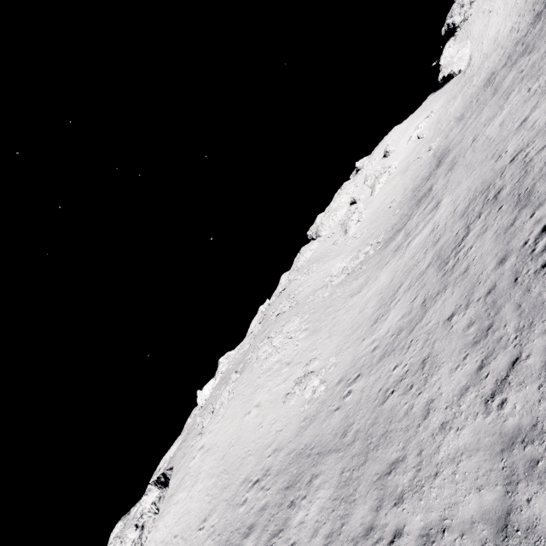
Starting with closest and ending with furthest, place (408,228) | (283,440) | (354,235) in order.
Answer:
1. (283,440)
2. (408,228)
3. (354,235)

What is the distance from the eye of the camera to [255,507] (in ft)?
48.6

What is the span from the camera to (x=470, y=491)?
659 cm

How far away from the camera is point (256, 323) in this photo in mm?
53031

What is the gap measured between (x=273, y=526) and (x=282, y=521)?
66 cm

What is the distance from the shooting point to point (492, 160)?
827 inches

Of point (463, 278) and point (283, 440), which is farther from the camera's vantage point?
point (283, 440)

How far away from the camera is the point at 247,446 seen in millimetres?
21109

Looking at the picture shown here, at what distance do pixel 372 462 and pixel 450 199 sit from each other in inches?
892

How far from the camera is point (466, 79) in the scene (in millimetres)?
62188

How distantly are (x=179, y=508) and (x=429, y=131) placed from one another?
78768 mm

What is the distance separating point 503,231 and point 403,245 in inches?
545

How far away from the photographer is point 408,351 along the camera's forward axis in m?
13.5

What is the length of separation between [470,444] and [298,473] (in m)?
9.60

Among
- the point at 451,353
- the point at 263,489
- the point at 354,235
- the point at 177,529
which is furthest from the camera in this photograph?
the point at 354,235

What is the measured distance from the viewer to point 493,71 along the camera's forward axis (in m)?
49.2

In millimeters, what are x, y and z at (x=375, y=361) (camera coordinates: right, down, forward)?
(5946, 5107, 15789)

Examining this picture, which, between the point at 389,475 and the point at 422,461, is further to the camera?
the point at 389,475

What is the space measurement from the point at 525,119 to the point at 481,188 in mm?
8167

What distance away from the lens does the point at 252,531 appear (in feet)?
44.2

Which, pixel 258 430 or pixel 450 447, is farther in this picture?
pixel 258 430

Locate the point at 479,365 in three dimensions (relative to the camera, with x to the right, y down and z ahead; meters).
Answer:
(6.83, 3.06, 9.02)

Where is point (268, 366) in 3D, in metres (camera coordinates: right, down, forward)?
(-0.51, 10.20, 29.81)
